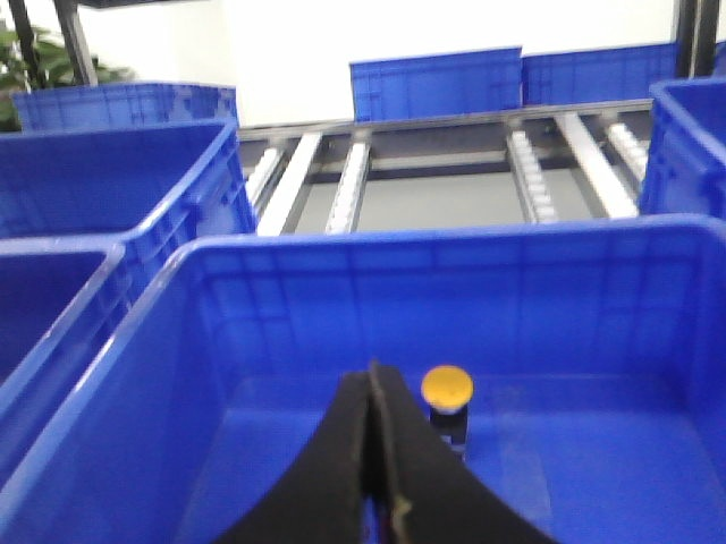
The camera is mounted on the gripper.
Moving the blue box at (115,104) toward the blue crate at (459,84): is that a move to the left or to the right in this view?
right
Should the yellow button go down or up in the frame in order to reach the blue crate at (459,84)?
up
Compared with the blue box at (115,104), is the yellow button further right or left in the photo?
right
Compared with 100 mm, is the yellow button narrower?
yes
